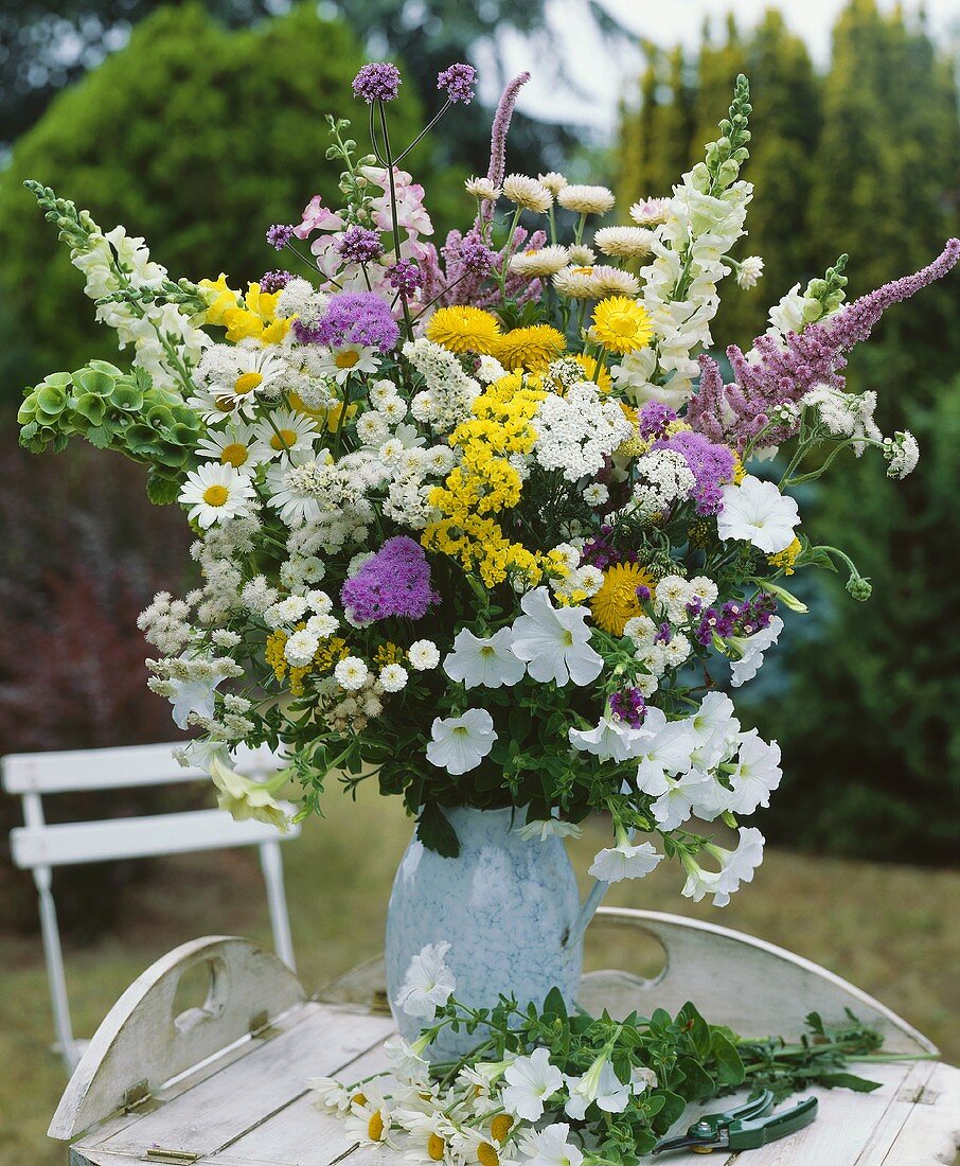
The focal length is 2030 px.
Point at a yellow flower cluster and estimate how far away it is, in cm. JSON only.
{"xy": [487, 482], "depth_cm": 159.4}
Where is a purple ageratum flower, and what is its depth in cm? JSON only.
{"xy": [390, 583], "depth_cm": 161.0}
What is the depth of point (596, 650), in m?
1.642
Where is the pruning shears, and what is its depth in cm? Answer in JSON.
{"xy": [742, 1127], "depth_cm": 174.0}
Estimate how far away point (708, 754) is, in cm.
163.2
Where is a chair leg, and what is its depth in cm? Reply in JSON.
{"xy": [55, 967], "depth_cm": 245.7}
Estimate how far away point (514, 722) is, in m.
1.677
